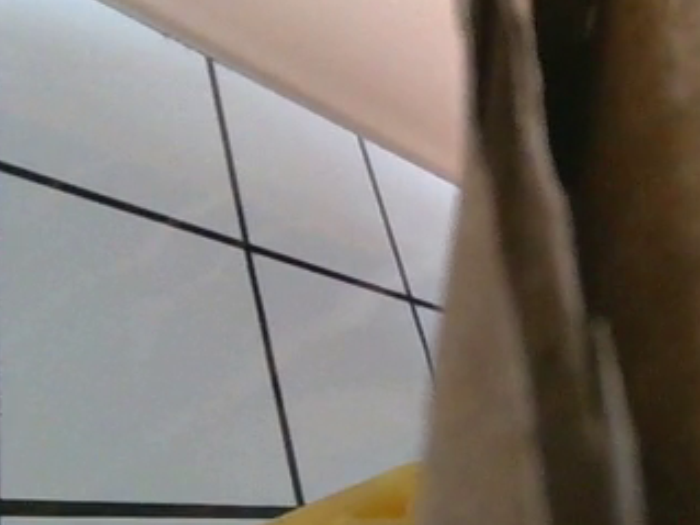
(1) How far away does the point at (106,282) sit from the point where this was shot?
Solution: 27.0cm
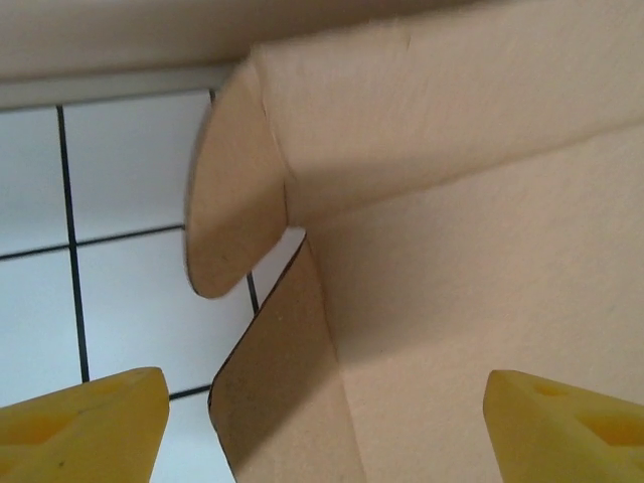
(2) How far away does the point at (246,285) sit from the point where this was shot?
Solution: 24.9cm
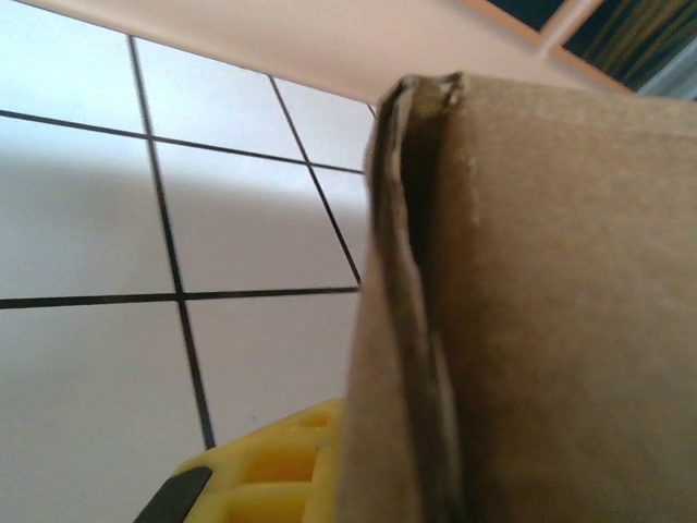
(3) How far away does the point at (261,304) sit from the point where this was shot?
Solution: 20.1cm
